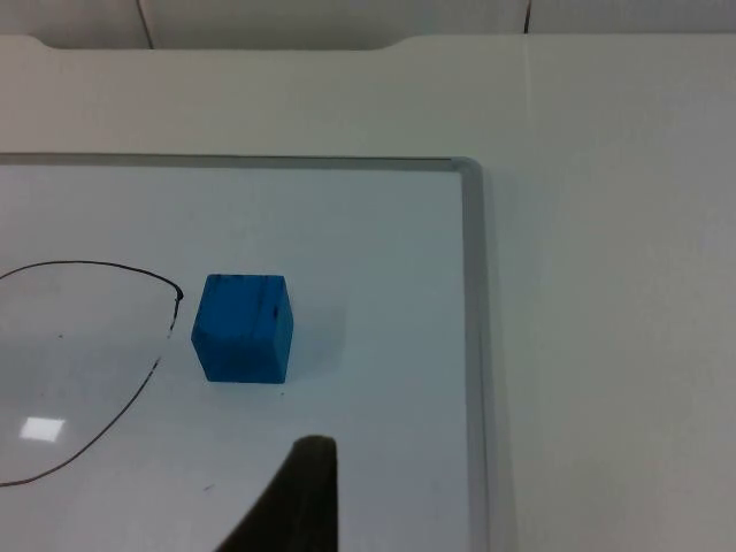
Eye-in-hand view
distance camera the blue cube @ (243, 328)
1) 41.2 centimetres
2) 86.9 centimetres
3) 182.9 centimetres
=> 1
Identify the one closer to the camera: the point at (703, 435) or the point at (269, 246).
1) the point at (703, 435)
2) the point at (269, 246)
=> 1
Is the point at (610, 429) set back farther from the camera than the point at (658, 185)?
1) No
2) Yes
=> 1
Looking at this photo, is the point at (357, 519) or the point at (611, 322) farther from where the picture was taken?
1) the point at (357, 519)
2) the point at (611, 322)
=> 2
